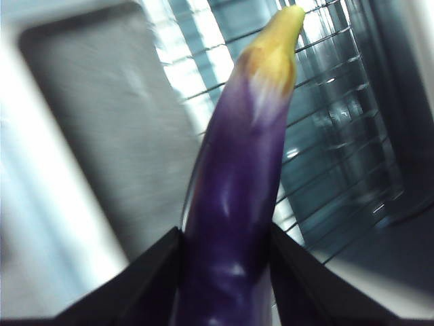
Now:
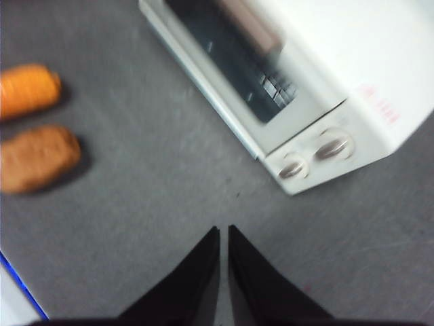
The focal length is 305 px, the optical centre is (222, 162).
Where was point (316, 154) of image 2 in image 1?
out of view
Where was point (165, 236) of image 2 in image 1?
out of view
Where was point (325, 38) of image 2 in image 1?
out of view
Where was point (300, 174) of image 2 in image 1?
out of view
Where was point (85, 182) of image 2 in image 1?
out of view
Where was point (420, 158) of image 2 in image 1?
out of view
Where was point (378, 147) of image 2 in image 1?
out of view
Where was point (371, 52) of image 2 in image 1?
out of view
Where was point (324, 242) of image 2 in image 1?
out of view
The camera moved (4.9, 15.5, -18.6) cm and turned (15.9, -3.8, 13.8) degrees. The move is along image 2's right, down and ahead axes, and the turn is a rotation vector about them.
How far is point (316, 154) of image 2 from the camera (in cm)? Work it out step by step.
In image 1: out of view, so can't triangulate
Depth ≈ 34.8 cm
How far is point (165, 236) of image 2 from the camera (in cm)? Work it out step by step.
In image 1: out of view, so can't triangulate
Depth ≈ 37.8 cm
